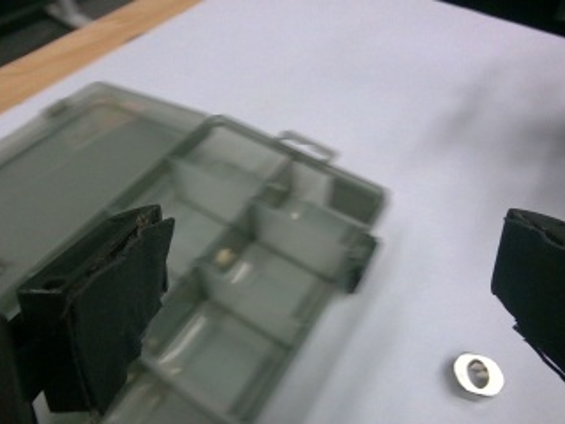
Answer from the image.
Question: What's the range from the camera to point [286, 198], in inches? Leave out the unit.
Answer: 10.6

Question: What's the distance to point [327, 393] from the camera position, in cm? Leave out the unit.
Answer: 19.7

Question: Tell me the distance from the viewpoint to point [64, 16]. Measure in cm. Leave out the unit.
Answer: 157.1

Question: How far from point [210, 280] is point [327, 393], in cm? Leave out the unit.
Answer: 8.4

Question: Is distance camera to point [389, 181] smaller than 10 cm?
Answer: No

